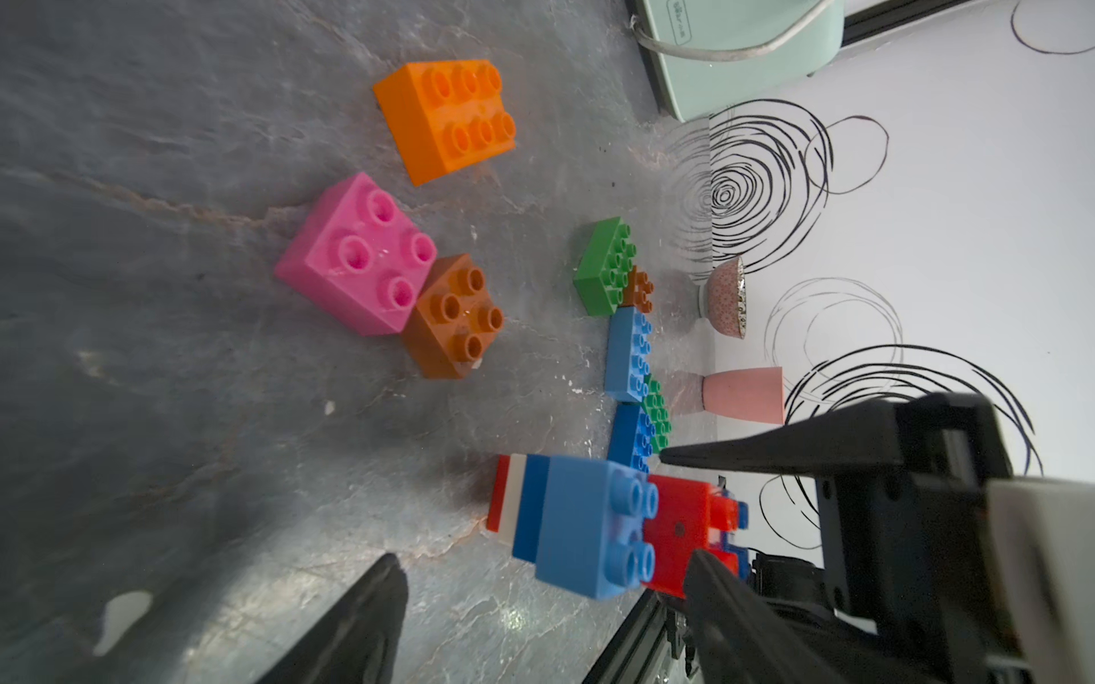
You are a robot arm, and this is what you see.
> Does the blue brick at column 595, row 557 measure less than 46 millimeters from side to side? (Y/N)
Y
